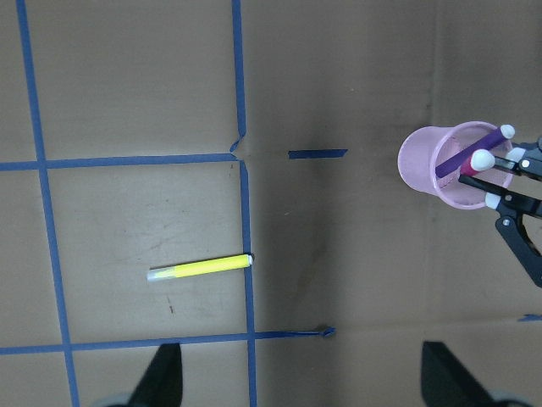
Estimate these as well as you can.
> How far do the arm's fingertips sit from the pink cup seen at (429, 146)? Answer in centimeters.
32.0
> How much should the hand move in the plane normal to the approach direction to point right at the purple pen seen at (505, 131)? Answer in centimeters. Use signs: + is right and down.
(21.2, -10.5)
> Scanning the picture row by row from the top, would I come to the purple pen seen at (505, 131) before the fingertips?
yes
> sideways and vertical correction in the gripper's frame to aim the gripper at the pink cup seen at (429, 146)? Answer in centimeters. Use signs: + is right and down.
(15.4, -9.3)
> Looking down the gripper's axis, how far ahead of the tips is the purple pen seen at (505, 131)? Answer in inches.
9.0
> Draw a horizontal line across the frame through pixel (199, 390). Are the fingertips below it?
no
